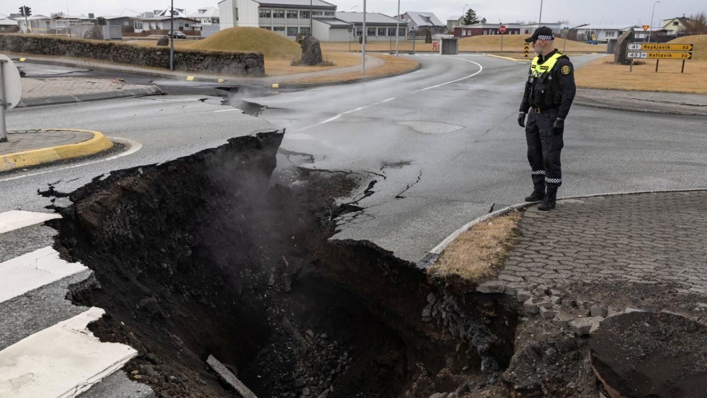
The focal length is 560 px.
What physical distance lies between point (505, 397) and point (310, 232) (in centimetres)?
414

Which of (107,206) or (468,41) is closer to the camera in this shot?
(107,206)

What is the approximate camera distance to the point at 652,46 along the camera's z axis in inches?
1078

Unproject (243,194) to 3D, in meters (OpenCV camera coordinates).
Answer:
(-1.56, -0.07, 7.90)

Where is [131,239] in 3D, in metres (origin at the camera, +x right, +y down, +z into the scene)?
(-2.24, 0.41, 5.62)

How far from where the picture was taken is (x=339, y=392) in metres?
5.88

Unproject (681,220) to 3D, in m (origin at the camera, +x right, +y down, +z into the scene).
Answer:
(3.58, 0.23, 6.09)

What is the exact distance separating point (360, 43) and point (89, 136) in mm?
63134

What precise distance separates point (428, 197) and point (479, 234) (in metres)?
1.87

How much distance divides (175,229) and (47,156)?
215 cm

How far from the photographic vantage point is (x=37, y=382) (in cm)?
277

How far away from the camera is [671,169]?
9.04 m

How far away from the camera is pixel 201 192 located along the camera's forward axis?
281 inches

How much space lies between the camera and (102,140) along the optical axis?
796cm

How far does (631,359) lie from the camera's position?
318cm

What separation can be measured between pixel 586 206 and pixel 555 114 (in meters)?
1.23

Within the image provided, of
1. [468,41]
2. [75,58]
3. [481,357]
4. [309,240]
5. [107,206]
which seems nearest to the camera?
[481,357]

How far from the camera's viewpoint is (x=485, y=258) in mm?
4953

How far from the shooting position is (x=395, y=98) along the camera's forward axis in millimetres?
17641

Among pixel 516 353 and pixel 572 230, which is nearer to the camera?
pixel 516 353

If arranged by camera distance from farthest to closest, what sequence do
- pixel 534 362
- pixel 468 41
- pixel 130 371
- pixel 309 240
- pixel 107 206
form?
1. pixel 468 41
2. pixel 309 240
3. pixel 107 206
4. pixel 534 362
5. pixel 130 371

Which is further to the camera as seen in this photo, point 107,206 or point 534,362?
point 107,206

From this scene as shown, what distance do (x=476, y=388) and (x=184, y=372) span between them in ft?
6.81
